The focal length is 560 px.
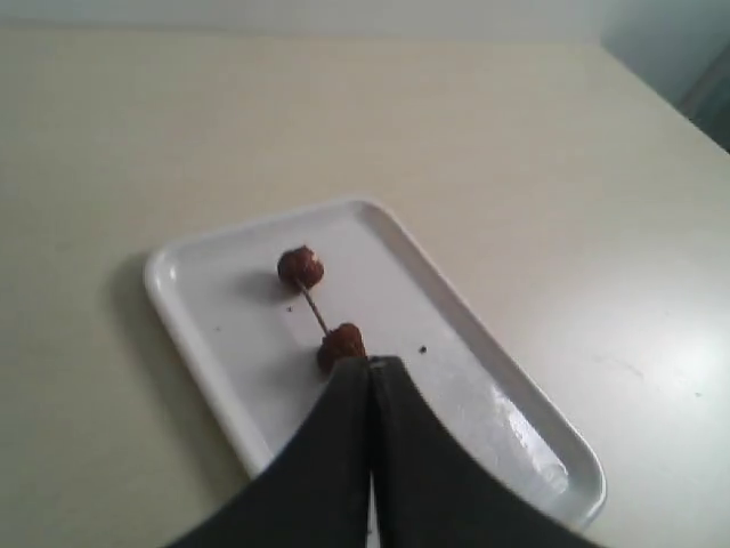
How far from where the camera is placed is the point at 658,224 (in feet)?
1.919

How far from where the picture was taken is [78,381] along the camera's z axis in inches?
10.61

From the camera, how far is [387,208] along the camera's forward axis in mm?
440

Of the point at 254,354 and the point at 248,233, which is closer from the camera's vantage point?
the point at 254,354

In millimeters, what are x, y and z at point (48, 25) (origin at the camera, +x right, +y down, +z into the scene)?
(-237, -168, 427)

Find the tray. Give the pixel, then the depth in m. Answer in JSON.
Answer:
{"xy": [216, 331], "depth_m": 0.311}

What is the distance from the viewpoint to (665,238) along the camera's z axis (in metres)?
0.571

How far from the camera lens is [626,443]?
1.203 feet

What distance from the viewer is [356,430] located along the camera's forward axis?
0.086 m

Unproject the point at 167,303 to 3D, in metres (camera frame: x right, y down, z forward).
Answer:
(-0.108, 0.030, 0.310)

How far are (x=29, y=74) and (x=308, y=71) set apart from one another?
234 mm

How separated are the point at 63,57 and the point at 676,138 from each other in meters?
0.736

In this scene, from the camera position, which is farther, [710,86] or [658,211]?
[710,86]

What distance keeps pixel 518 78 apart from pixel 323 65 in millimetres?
287

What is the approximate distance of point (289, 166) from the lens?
428mm

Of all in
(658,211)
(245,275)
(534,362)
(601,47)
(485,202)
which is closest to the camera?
(245,275)

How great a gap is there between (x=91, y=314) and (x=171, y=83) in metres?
0.218

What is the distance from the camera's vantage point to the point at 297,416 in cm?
29.7
